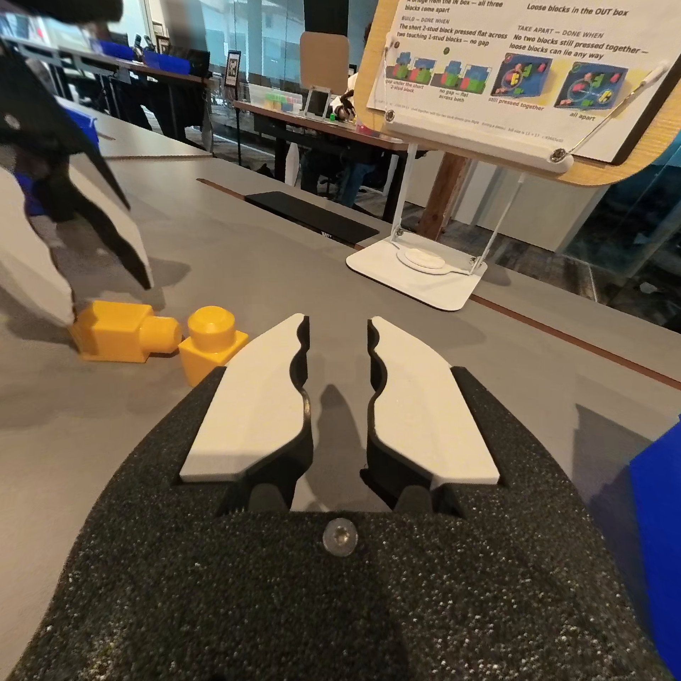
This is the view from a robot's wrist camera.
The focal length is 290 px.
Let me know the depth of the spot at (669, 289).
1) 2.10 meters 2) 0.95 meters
1

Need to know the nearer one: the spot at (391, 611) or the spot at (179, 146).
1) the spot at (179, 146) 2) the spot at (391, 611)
2

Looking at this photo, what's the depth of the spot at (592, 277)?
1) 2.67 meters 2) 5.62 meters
1

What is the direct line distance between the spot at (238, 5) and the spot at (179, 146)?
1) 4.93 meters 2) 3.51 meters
1

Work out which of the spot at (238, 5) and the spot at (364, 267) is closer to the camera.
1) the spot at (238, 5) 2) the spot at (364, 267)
2

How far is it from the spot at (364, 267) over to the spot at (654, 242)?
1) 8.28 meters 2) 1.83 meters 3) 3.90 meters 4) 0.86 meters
3

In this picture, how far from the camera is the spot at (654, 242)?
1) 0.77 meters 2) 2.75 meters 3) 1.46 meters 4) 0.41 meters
2

